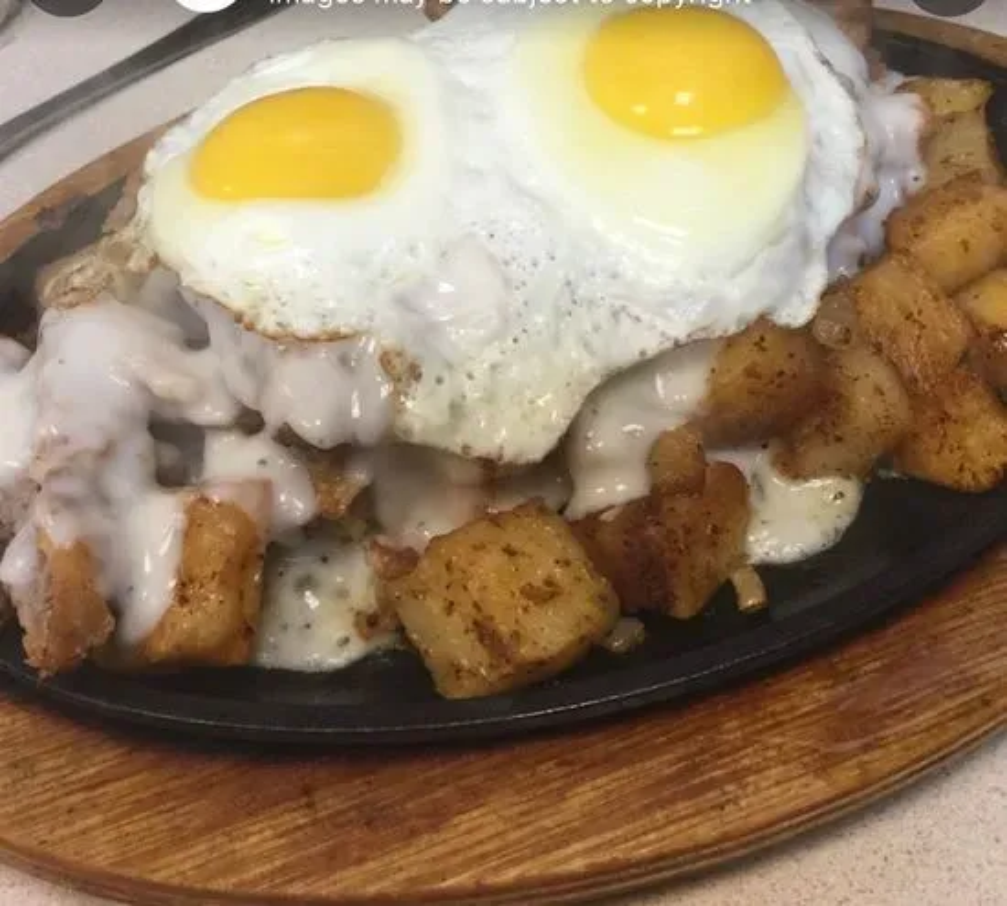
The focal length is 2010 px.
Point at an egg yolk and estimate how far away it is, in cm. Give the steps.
Pixel: (299, 147)
Endpoints: (191, 165), (400, 132)
Span in the image = sqrt((400 - 191)^2 + (165 - 132)^2) = 212 px
Real span: about 3.7 cm
Distance from the camera = focal length * real span / span in the image = 2010 * 3.7 / 212 = 35.1 cm
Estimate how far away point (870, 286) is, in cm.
36.2
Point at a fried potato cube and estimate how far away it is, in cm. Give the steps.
Pixel: (502, 603)
Endpoints: (403, 626), (603, 577)
Span in the image = sqrt((603 - 403)^2 + (626 - 577)^2) = 206 px
Real span: about 3.3 cm
Distance from the camera = focal length * real span / span in the image = 2010 * 3.3 / 206 = 32.2 cm
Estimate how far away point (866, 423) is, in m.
0.350
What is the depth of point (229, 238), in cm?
34.5
